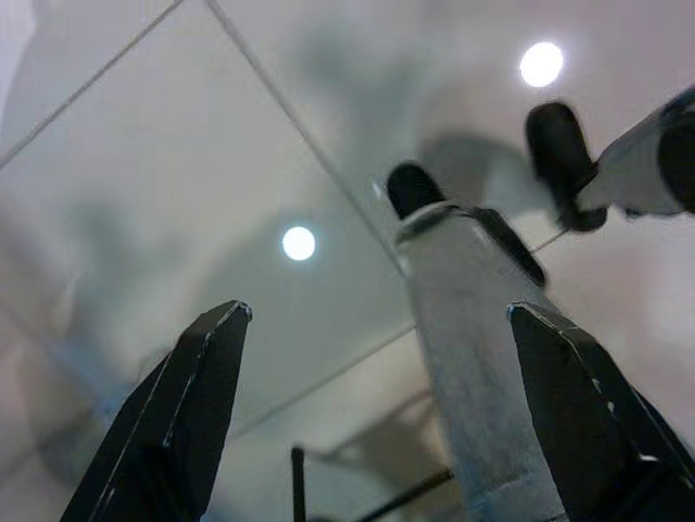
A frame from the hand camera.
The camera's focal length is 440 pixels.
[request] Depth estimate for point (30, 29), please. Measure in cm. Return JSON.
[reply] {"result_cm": 65.1}
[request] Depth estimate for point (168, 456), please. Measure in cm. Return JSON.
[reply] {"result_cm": 6.8}
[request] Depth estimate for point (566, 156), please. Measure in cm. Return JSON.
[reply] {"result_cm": 54.3}
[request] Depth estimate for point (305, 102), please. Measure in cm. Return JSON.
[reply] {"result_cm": 62.6}
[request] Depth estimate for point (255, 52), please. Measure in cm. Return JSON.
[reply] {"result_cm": 62.3}
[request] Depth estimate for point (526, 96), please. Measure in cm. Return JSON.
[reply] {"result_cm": 60.6}
